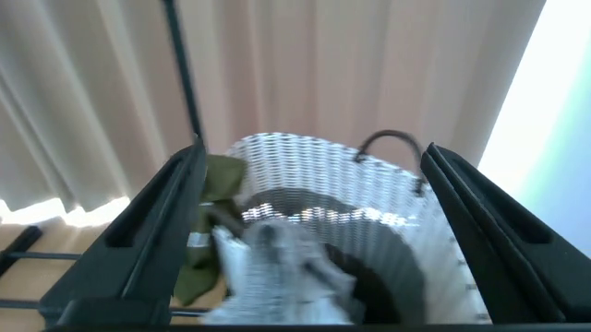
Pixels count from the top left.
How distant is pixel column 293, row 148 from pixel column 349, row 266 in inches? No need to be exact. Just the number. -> 12
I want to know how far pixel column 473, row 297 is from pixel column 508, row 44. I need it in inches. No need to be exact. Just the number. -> 24
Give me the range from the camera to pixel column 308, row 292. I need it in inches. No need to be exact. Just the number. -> 12
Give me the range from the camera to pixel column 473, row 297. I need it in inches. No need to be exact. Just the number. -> 13
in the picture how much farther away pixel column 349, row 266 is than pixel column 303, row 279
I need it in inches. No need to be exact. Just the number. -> 16
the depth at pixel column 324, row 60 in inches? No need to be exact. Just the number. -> 32
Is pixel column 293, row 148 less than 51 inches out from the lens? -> yes
